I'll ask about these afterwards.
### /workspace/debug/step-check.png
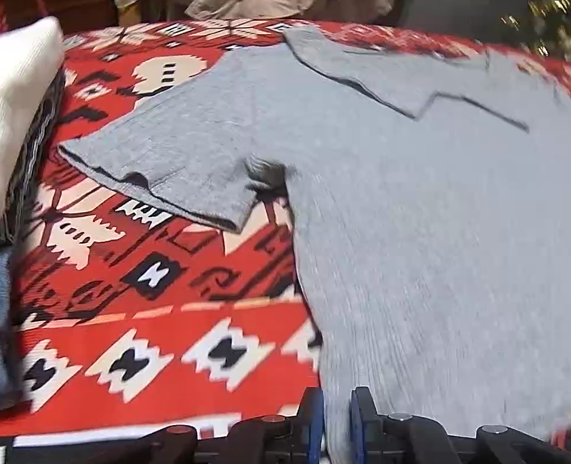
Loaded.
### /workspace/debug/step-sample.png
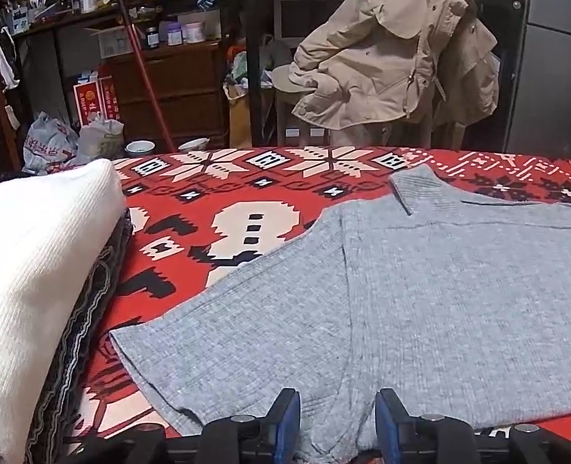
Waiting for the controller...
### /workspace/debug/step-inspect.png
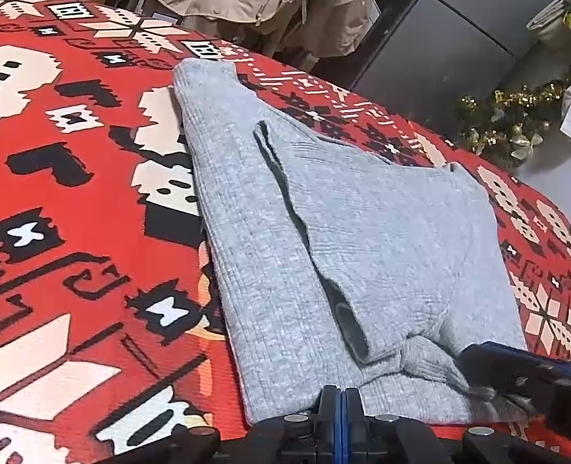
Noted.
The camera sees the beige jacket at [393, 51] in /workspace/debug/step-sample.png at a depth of 96.1 centimetres.
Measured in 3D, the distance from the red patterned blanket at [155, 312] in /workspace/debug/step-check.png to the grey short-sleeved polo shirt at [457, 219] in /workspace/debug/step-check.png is 18.4 centimetres.
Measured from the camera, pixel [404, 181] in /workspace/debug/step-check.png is 27.7 centimetres away.
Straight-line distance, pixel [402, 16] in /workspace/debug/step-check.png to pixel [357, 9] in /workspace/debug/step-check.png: 51.4 centimetres.
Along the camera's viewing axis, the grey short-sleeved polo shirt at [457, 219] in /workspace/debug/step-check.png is 25.4 centimetres out.
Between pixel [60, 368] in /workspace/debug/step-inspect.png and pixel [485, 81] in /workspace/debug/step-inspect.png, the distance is 174.4 centimetres.
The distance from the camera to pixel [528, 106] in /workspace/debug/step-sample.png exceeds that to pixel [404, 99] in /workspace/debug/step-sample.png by 47.0 centimetres.
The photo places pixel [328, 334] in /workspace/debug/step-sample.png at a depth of 23.1 centimetres.
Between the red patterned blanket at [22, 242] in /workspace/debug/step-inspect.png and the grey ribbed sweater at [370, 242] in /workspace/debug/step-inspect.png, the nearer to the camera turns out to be the red patterned blanket.
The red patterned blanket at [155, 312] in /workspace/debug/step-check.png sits 19.2 centimetres from the camera.
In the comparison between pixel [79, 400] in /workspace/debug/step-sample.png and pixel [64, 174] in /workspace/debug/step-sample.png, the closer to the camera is pixel [79, 400] in /workspace/debug/step-sample.png.
